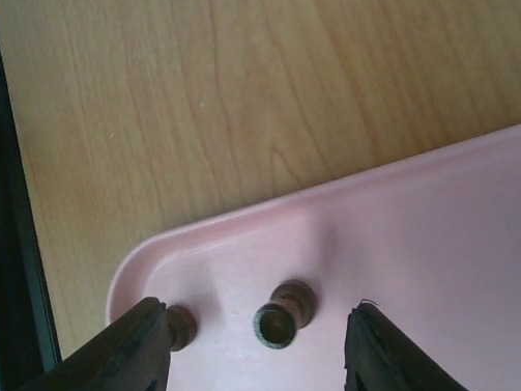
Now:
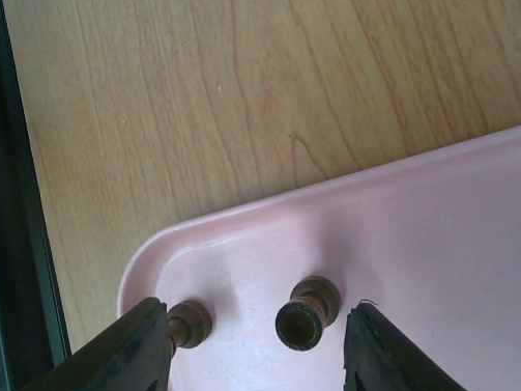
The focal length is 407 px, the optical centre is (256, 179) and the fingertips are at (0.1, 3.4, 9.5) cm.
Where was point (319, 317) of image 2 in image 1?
[294, 317]
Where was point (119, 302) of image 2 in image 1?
[108, 308]
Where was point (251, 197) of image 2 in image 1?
[232, 206]
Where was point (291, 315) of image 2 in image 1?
[269, 317]
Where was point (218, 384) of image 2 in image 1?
[203, 385]
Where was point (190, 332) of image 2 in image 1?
[175, 335]
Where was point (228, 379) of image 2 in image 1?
[213, 379]
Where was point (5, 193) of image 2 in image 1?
out of view
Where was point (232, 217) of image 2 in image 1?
[217, 224]
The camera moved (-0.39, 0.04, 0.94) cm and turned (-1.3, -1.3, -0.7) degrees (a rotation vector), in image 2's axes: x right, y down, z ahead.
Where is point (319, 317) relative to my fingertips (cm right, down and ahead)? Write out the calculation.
In image 1: (294, 317)
Lens distortion: small
Corrected for the turn = (294, 317) rotated by (1.3, 1.3, 0.7) degrees = (301, 308)
Shift in x = 301 - 319 = -18 px
Pixels from centre = 301 - 256 = 45 px
Depth = (focal length * move right - pixels from centre * move ahead) / shift = (407 * (-0.39) - 45 * 0.94) / (-18) = (-158.73 - 42.3) / (-18) = -201.03 / (-18) = 11.2 cm
Right of the camera = (x - centre x) * depth / focal length = (319 - 256) * 11.2 / 407 = 1.7 cm
Down from the camera = (y - centre y) * depth / focal length = (317 - 179) * 11.2 / 407 = 3.8 cm
Offset = (right, down, depth) - fingertips = (1.7, 3.8, 11.2) - (0.1, 3.4, 9.5) = (1.6, 0.4, 1.7) cm
Between the fingers? maybe
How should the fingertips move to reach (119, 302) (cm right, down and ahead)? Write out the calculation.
In image 1: (108, 308)
Lens distortion: small
Corrected for the turn = (108, 308) rotated by (1.3, 1.3, 0.7) degrees = (118, 295)
Shift in y = 295 - 302 = -7 px, too small to triangulate
Depth ≈ 15.2 cm
Right of the camera = (x - centre x) * depth / focal length = (119 - 256) * 15.2 / 407 = -5.1 cm
Down from the camera = (y - centre y) * depth / focal length = (302 - 179) * 15.2 / 407 = 4.6 cm
Offset = (right, down, depth) - fingertips = (-5.1, 4.6, 15.2) - (0.1, 3.4, 9.5) = (-5.2, 1.2, 5.7) cm
Between the fingers? no
